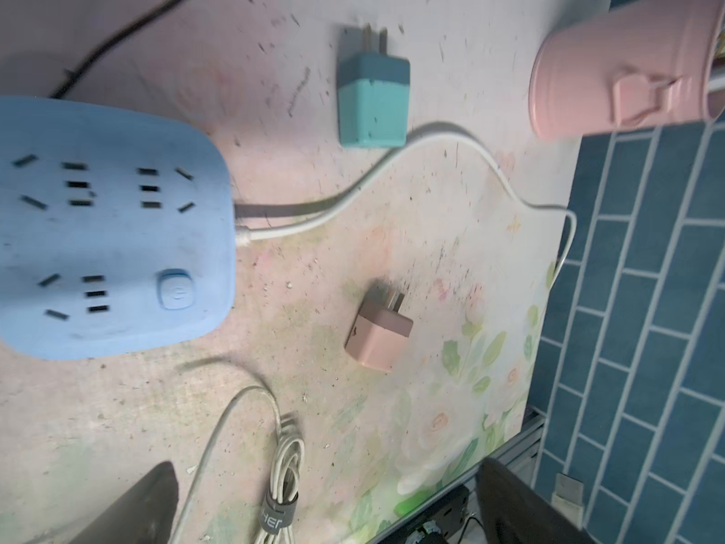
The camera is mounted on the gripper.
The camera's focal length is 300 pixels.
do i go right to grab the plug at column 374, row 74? Yes.
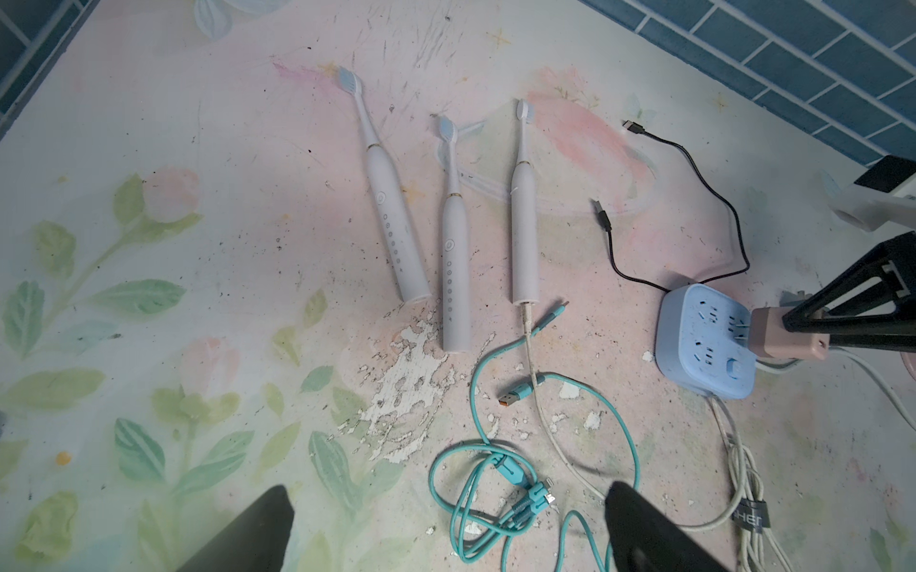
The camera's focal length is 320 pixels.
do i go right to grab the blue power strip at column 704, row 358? Yes.
